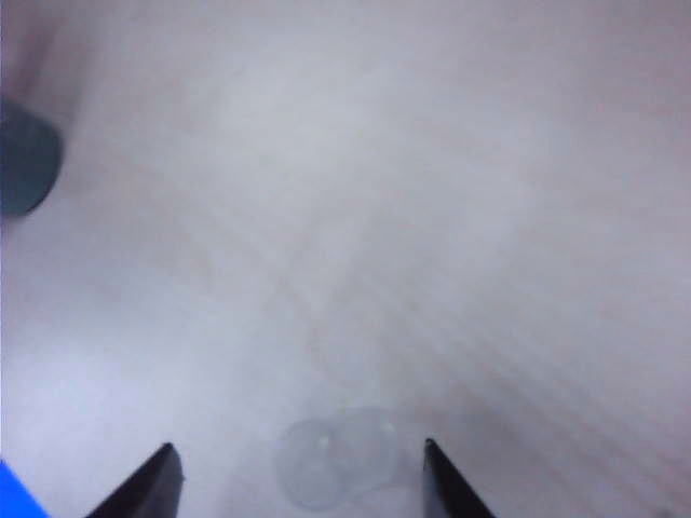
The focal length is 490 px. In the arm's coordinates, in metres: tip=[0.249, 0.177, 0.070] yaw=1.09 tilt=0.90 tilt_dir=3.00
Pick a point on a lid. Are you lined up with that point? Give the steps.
Lid: at (337, 463)
Where the gripper would land, going straight down: (381, 435)
Gap right in the picture ≈ -0.014 m
Gap up in the picture ≈ -0.008 m
Picture right, in the arm's axes = (cos(yaw), sin(yaw)) = (cos(1.09), sin(1.09)) = (0.462, 0.887)
Picture up, in the arm's axes = (-sin(yaw), cos(yaw)) = (-0.887, 0.462)
Move = gap right × picture right + gap up × picture up = -0.014 × (0.462, 0.887) + (-0.008) × (-0.887, 0.462) = (0.001, -0.016) m
New position = tip + move = (0.249, 0.177) + (0.001, -0.016) = (0.250, 0.161) m
Length of the move = √(0.001² + (-0.016)²) = 0.016 m
Lined up (within 0.02 m)? 0.016 < 0.02, so yes
